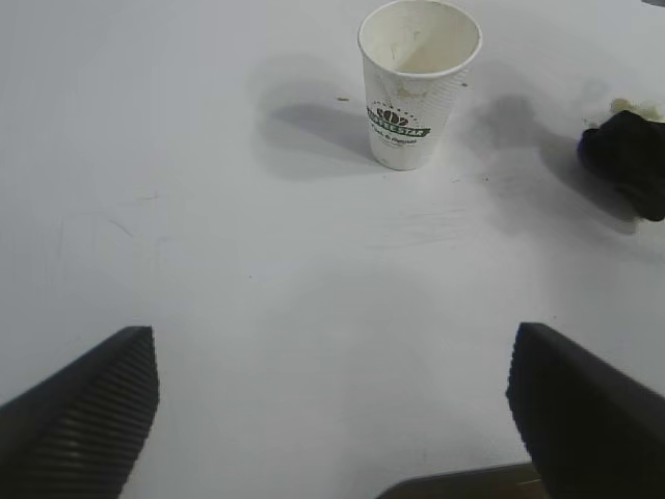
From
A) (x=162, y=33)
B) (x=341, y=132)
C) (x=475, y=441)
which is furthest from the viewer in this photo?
(x=162, y=33)

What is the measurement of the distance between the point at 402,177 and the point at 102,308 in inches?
10.16

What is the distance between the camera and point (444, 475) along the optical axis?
12.87 inches

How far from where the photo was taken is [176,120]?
49.6 centimetres

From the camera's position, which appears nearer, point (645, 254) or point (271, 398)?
point (271, 398)

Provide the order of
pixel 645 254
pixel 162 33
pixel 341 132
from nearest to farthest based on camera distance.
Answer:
pixel 645 254
pixel 341 132
pixel 162 33

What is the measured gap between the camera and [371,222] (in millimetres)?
434

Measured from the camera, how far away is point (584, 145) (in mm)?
441

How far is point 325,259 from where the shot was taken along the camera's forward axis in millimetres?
414

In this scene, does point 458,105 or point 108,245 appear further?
point 458,105

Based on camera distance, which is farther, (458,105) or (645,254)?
(458,105)

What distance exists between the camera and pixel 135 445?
0.105 m

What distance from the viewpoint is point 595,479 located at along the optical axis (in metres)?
0.084

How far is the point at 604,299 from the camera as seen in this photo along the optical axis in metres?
0.396

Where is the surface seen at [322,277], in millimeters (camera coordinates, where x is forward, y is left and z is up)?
(406, 12, -31)

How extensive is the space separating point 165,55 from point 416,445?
1.434 feet

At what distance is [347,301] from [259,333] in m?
0.067

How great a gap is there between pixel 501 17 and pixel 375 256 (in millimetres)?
337

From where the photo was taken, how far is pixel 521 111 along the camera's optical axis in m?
0.506

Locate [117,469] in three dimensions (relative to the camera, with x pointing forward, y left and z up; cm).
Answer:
(9.7, 4.0, -4.2)

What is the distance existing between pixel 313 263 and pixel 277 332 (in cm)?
6.1

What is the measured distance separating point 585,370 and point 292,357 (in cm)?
29.0

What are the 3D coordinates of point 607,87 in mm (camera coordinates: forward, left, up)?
(524, -260, 143)
